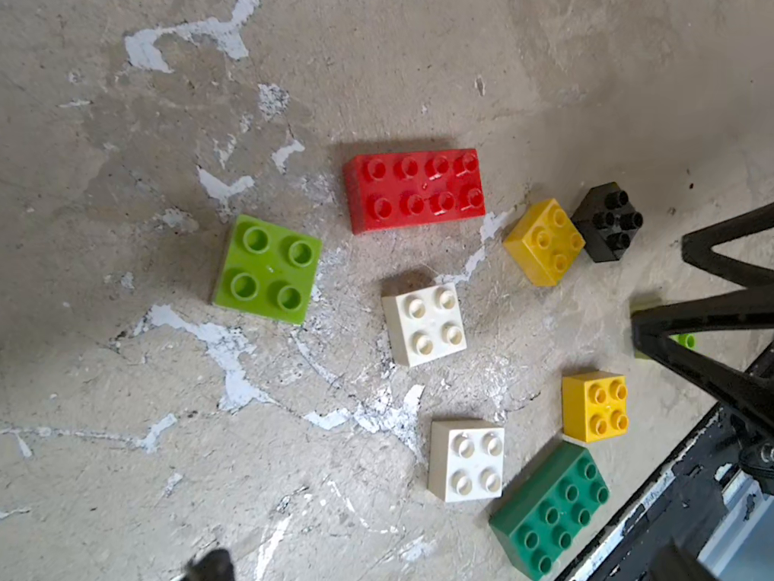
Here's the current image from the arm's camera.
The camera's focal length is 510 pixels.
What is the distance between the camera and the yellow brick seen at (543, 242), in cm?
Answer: 27 cm.
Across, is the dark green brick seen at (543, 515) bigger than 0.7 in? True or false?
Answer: True.
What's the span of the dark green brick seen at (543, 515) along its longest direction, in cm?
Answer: 7 cm.
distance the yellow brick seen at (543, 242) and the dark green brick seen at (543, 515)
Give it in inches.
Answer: 5 in.
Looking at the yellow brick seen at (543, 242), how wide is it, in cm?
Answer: 4 cm.
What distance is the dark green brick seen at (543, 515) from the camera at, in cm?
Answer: 27 cm.
